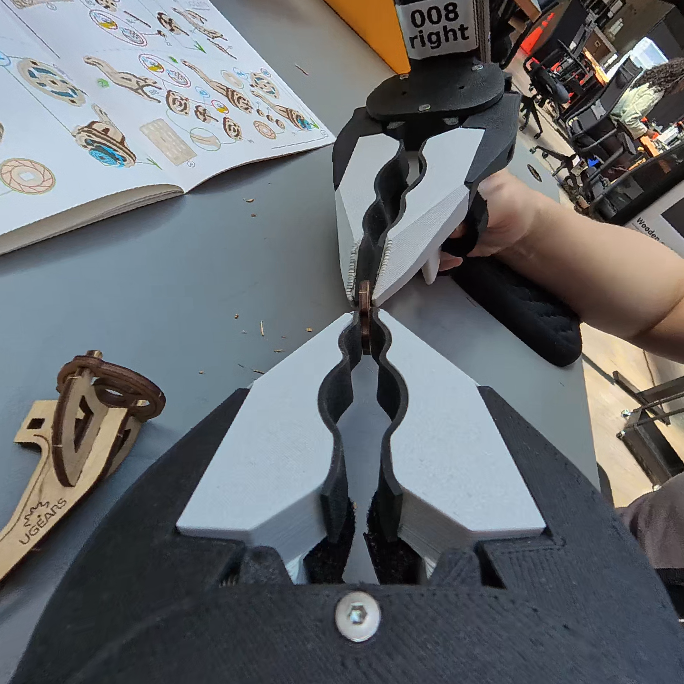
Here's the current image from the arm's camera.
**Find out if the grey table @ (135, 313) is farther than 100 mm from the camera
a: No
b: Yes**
b

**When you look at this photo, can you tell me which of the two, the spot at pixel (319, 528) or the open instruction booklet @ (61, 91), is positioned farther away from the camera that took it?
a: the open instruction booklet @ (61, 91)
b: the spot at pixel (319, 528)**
a

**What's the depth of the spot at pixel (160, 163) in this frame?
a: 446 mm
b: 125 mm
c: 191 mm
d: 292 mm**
c

